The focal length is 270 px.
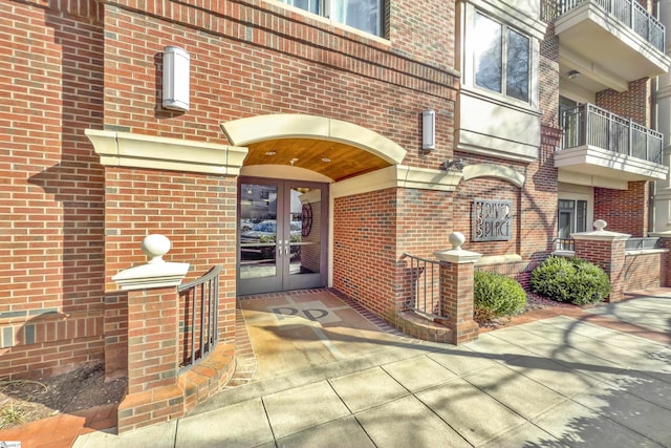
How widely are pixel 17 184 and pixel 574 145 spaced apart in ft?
35.9

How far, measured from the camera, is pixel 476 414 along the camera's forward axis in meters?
2.43

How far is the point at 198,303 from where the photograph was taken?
3.11 metres

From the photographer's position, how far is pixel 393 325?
4.28 metres

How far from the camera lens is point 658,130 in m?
9.33

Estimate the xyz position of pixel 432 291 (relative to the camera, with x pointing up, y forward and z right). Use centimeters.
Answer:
(-109, 440, 158)

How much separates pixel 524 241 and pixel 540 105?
3.50m

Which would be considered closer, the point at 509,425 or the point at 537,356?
the point at 509,425

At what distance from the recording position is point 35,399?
2.49 metres

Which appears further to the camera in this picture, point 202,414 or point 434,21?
point 434,21

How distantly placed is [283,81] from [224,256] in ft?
7.68

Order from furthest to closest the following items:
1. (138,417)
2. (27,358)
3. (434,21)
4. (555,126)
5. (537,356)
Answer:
(555,126)
(434,21)
(537,356)
(27,358)
(138,417)

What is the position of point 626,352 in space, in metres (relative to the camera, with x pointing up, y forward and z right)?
(-1.74, 3.68, 3.96)

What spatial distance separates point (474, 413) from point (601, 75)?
11.2 m

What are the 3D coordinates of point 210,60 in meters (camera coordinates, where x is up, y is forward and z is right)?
(1.89, 3.13, -1.45)

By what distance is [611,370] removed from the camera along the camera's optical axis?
320cm

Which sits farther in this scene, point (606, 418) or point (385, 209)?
point (385, 209)

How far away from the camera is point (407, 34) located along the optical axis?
14.2 feet

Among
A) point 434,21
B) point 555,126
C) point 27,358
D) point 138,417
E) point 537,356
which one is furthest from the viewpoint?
point 555,126

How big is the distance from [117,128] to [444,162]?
14.7 ft

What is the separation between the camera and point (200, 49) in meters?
3.09

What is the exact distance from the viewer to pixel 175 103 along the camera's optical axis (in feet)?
9.31

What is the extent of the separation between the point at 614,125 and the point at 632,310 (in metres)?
5.36
